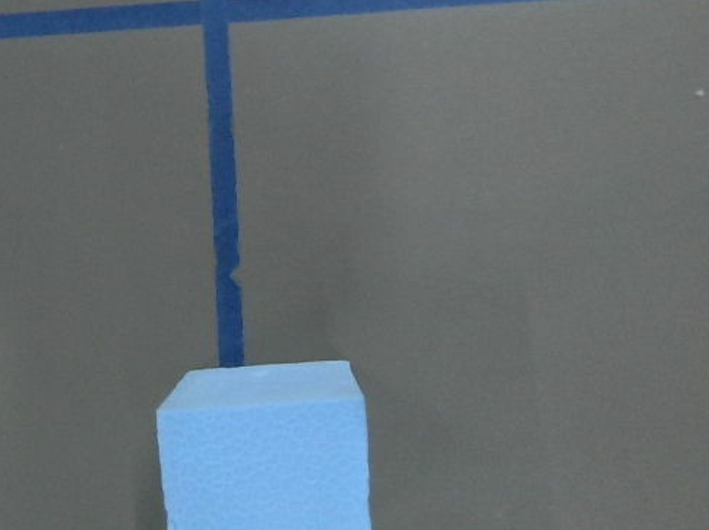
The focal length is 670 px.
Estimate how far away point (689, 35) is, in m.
0.253
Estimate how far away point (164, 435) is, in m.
0.187
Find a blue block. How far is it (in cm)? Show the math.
Pixel: (262, 444)
Opposite edges: (161, 461), (366, 452)
Size in the image = √((366 - 161)² + (461 - 452)²) = 205 px
Physical size ≈ 5.6 cm
Distance from the camera = focal length × physical size / size in the image = 670 × 5.6 / 205 = 18.3 cm
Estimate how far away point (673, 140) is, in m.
0.251
